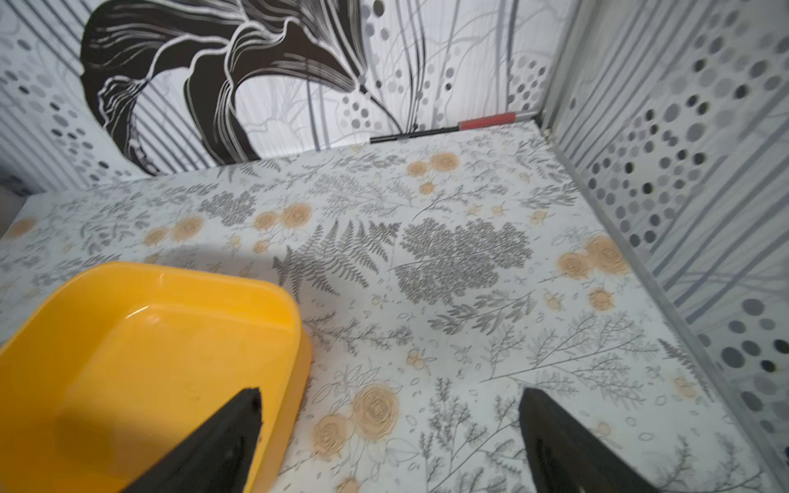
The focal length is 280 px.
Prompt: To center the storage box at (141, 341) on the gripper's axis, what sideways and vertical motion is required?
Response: The sideways and vertical offset from the gripper's axis to the storage box at (141, 341) is 25.9 cm left and 12.0 cm down.

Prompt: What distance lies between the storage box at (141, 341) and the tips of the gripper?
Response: The storage box at (141, 341) is located 32.2 cm from the end effector's fingertips.

